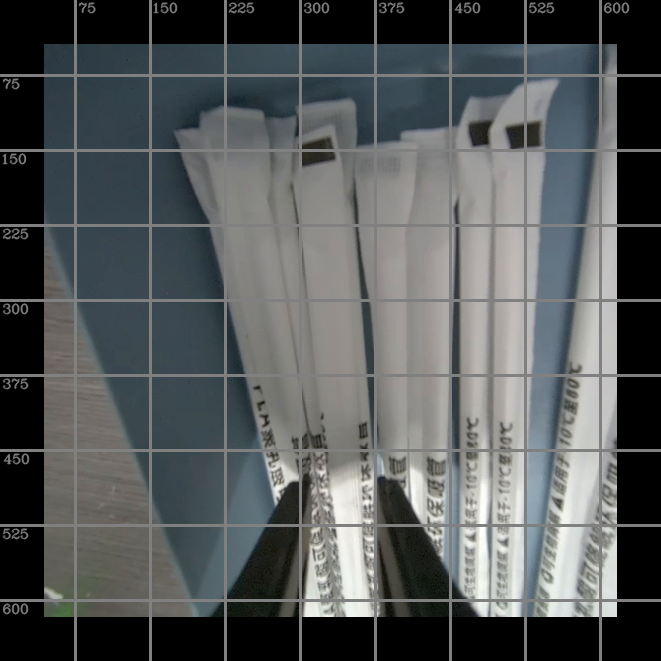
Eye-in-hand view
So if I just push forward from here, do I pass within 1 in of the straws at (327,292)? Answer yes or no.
no

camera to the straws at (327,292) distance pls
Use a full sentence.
The straws at (327,292) is at a depth of 3 in.

